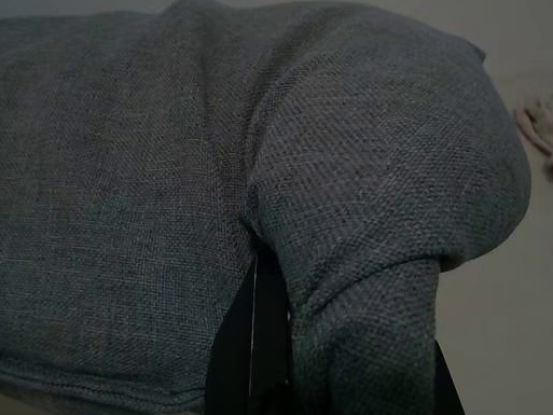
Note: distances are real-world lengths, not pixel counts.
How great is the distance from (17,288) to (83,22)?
12.8cm

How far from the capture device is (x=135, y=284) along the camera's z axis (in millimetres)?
102

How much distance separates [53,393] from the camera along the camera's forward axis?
10.1 cm

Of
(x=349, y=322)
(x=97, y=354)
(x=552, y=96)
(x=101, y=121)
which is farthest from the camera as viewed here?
(x=552, y=96)

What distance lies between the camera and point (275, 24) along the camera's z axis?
0.146 m

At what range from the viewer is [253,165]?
0.343 ft

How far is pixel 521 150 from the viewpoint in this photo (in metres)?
0.101

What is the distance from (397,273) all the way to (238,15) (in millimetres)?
139

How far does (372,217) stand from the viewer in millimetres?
69

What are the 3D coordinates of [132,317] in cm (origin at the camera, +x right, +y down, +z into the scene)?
(-3.3, 2.5, 9.8)

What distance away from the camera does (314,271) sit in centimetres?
6.9

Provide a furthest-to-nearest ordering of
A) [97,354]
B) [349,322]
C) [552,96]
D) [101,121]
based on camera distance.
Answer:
[552,96] → [101,121] → [97,354] → [349,322]

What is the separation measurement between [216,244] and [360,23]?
0.261 feet

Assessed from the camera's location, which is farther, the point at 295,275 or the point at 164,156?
the point at 164,156

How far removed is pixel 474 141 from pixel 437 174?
0.017 metres

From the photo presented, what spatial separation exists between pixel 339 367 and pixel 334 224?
2.1 cm

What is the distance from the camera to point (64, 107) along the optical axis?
13.6 cm

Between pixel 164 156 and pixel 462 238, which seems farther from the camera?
pixel 164 156

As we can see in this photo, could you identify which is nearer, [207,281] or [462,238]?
[462,238]

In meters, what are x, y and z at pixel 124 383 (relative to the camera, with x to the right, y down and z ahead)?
(-0.034, 0.039, 0.098)

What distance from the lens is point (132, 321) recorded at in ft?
0.322

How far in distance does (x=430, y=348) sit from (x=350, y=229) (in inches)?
0.80

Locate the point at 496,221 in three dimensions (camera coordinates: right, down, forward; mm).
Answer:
(43, 3, 85)
